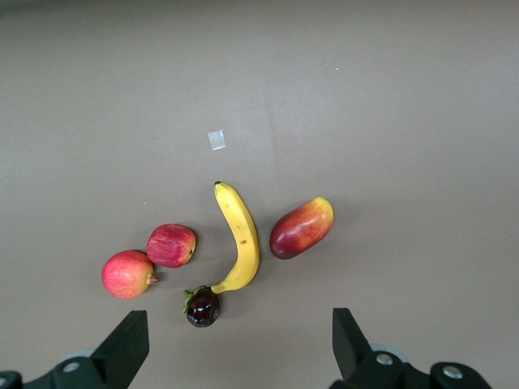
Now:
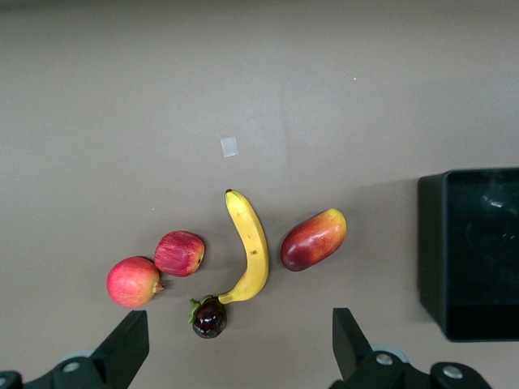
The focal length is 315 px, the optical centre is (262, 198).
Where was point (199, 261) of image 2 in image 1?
[190, 252]
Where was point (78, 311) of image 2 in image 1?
[75, 305]
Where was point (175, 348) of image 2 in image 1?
[171, 339]
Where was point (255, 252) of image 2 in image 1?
[244, 242]
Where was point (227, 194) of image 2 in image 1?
[216, 186]
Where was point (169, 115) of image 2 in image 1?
[156, 110]
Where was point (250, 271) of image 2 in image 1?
[241, 260]
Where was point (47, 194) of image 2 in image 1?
[41, 191]
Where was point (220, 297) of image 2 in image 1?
[213, 287]
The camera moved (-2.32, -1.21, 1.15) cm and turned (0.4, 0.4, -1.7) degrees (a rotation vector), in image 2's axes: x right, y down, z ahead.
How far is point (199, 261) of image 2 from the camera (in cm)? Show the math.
Same point in image 1: (190, 252)
Lens distortion: small
With the camera's turn undone = (190, 252) rotated by (-0.4, -0.4, 1.7) degrees = (186, 252)
Parallax in x = 186 − 199 = -13 px
Pixels from centre = 186 − 262 = -76 px
Depth = (focal length × move right − pixels from centre × move ahead) ÷ parallax = (315 × (-2.32) − (-76) × 1.15) ÷ (-13) = (-730.8 − (-87.4)) ÷ (-13) = -643.4 ÷ (-13) = 49.5 cm
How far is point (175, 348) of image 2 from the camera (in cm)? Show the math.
Same point in image 1: (171, 339)
Lens distortion: small
With the camera's turn undone = (171, 339) rotated by (-0.4, -0.4, 1.7) degrees = (164, 339)
Parallax in x = 164 − 175 = -11 px
Pixels from centre = 164 − 262 = -98 px
Depth = (focal length × move right − pixels from centre × move ahead) ÷ parallax = (315 × (-2.32) − (-98) × 1.15) ÷ (-11) = (-730.8 − (-112.7)) ÷ (-11) = -618.1 ÷ (-11) = 56.2 cm
